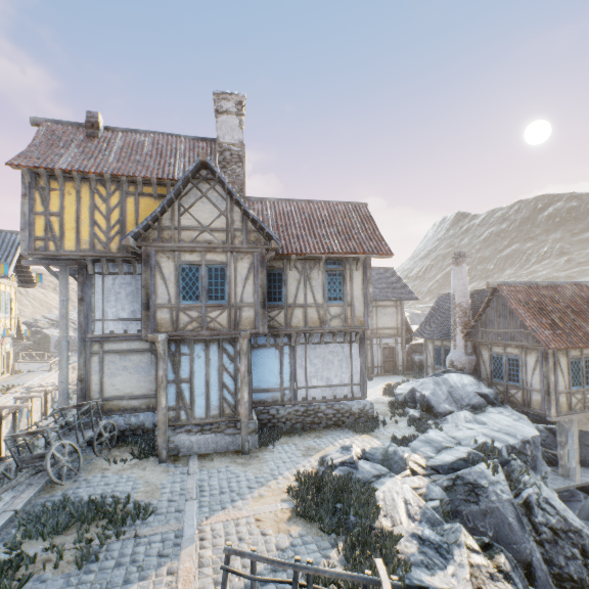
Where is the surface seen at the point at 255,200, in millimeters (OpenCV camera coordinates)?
(-1786, -4230, 15033)

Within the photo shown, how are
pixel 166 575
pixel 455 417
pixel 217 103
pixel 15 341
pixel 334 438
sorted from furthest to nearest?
pixel 15 341 → pixel 217 103 → pixel 455 417 → pixel 334 438 → pixel 166 575

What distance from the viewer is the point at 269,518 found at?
7194 millimetres

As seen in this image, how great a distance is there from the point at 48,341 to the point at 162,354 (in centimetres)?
4522

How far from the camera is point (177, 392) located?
10.9m

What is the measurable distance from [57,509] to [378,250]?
41.9 ft

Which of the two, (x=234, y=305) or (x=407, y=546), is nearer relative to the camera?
(x=407, y=546)

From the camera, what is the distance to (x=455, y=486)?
8475mm

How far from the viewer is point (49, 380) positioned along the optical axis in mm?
27931

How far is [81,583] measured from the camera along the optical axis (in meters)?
5.49

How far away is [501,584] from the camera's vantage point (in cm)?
498

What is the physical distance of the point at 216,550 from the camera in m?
6.22

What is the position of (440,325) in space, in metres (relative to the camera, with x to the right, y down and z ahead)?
(9.70, 2.10, 21.69)

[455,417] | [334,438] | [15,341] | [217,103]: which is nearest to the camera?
[334,438]

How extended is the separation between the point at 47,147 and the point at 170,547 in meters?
14.1

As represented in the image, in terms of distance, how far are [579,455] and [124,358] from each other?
21.6 meters

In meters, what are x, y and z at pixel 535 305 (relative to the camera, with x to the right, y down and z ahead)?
(11.51, 0.53, 15.59)

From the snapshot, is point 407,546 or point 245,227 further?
point 245,227

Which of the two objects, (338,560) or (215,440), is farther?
(215,440)

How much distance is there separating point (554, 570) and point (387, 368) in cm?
1748

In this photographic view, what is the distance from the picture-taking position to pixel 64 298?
12.4 m

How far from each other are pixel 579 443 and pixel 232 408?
17.5m

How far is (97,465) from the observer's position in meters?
10.2
